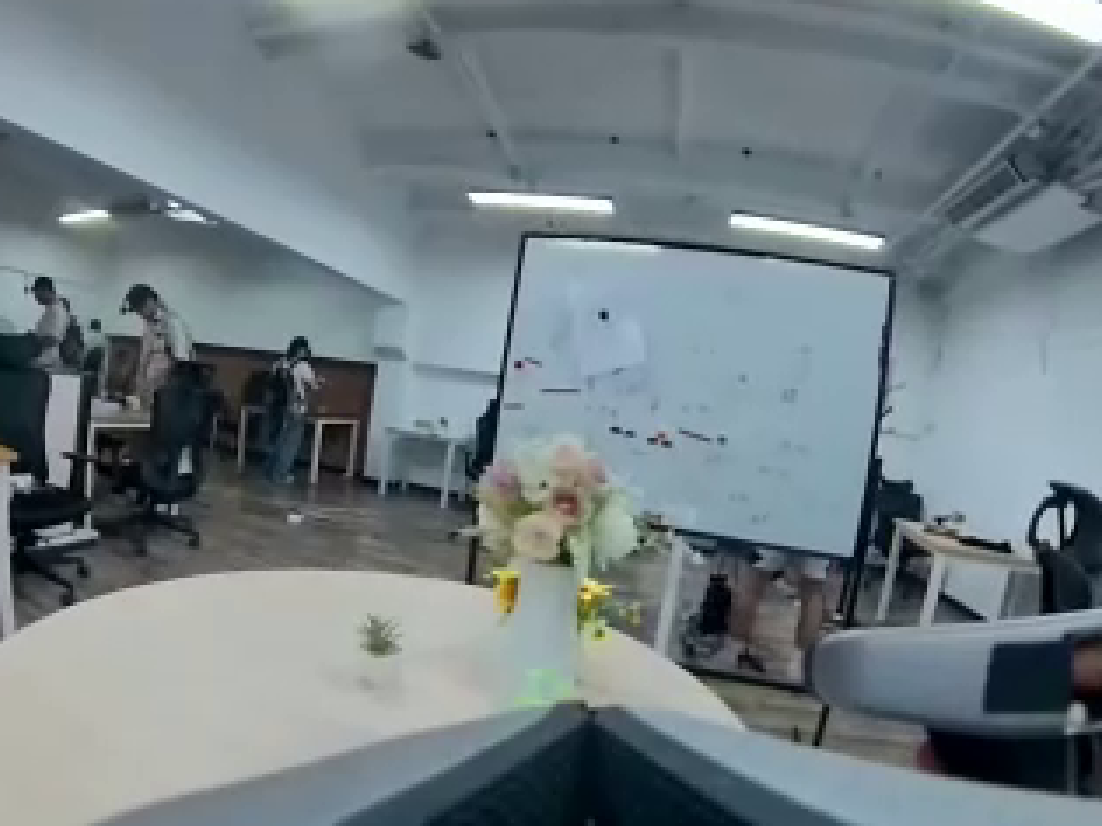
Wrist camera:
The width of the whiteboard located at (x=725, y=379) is 114 centimetres.
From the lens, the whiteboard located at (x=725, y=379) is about 151 centimetres away.
